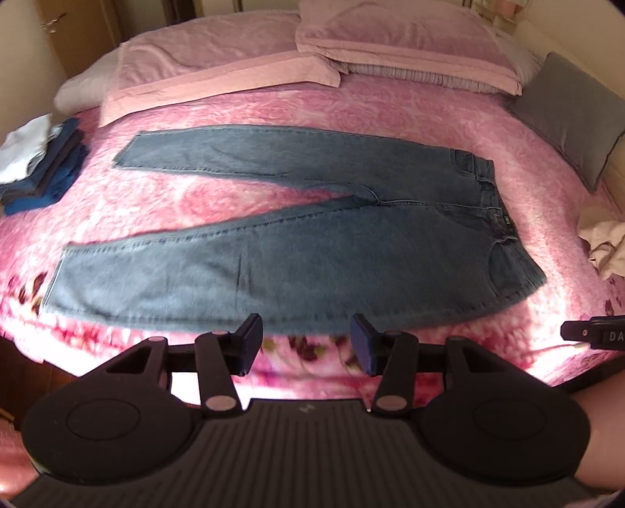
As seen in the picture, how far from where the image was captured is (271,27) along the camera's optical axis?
2.238ft

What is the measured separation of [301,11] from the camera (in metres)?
0.72

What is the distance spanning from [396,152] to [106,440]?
2.192 feet

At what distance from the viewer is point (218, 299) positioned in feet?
1.39

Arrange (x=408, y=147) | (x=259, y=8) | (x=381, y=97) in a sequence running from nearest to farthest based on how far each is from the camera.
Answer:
(x=408, y=147), (x=381, y=97), (x=259, y=8)

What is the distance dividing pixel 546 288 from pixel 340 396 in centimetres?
43.7

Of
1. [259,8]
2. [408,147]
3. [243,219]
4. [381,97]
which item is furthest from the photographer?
[259,8]

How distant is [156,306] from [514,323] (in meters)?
0.59

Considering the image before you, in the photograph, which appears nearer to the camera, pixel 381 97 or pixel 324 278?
pixel 324 278

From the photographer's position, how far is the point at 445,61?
661 mm

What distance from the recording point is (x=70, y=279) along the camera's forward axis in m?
0.44

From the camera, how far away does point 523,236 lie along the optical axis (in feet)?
1.59

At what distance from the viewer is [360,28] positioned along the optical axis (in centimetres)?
64.3

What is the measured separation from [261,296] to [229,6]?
2.15 meters

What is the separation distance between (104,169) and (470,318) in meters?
0.88

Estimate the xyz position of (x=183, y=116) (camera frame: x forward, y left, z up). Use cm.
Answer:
(70.7, 35.3, 37.8)

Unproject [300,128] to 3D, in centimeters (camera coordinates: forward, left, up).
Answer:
(65.4, 1.8, 29.2)

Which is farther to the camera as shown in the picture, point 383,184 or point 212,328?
point 383,184

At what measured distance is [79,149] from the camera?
0.61 metres

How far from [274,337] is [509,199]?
22.81 inches

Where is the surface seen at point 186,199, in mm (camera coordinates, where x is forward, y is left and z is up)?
(547, 244, 102)

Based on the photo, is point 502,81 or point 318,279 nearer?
point 318,279

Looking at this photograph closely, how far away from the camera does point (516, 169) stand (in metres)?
0.60
